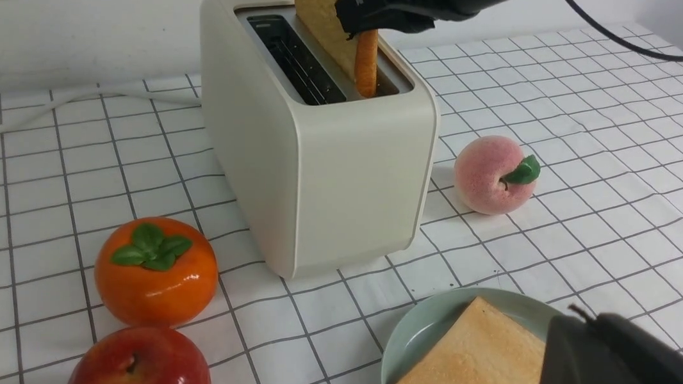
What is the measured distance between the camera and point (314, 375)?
412 millimetres

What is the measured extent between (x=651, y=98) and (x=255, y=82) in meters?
0.658

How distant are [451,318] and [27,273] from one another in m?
0.331

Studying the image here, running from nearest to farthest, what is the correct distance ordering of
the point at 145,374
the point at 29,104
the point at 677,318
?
1. the point at 145,374
2. the point at 677,318
3. the point at 29,104

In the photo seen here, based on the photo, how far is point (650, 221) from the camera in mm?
596

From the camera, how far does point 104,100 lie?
64.7cm

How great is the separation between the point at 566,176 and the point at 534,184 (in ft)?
0.420

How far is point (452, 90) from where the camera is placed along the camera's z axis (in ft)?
2.483

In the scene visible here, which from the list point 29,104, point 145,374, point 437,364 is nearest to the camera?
point 145,374

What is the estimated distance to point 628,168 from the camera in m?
0.669

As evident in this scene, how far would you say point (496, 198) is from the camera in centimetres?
52.8

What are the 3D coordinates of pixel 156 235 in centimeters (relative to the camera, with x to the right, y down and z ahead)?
(-13.1, 3.1, 41.3)

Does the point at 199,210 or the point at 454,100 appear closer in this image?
the point at 199,210

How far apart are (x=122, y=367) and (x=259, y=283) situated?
6.22 inches

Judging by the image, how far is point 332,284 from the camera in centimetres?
48.2

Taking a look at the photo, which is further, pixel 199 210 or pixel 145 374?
pixel 199 210

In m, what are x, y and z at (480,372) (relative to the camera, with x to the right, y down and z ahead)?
(0.096, 0.125, 0.394)

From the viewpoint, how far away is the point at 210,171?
574 millimetres

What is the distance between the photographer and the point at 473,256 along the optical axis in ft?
1.729

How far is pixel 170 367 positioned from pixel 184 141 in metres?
0.322

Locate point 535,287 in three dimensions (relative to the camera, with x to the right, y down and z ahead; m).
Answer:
(0.172, 0.085, 0.506)

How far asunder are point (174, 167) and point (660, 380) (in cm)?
53.2

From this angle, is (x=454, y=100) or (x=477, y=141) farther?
(x=454, y=100)
